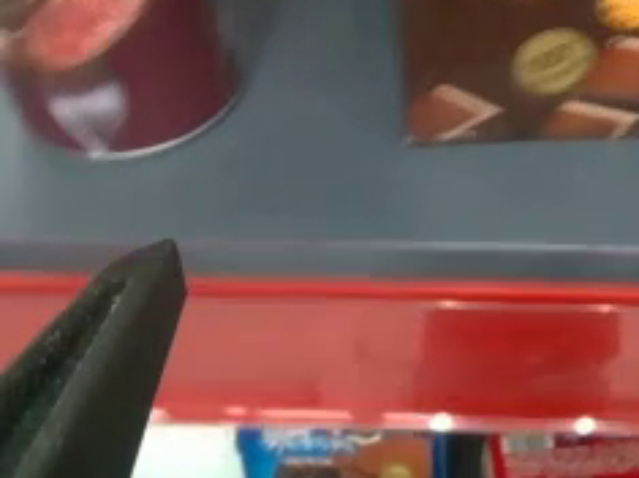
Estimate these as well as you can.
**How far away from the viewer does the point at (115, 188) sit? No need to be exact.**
0.24 metres

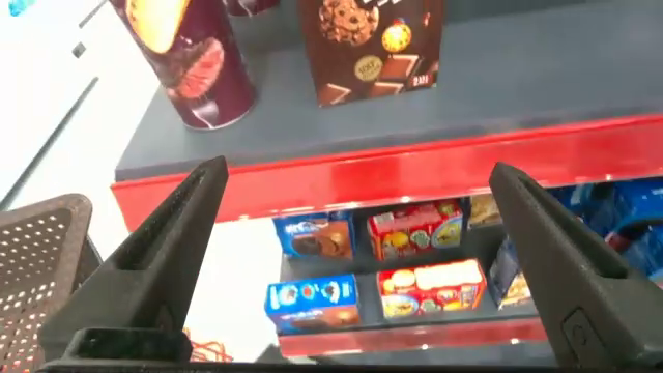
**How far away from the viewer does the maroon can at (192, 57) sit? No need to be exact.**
0.21 metres

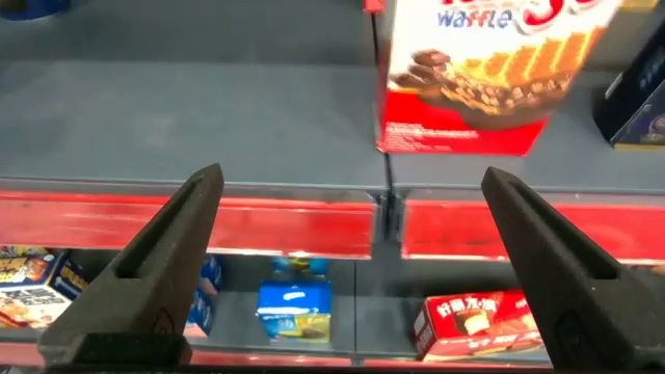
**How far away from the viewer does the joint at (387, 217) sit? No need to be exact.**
0.23 metres

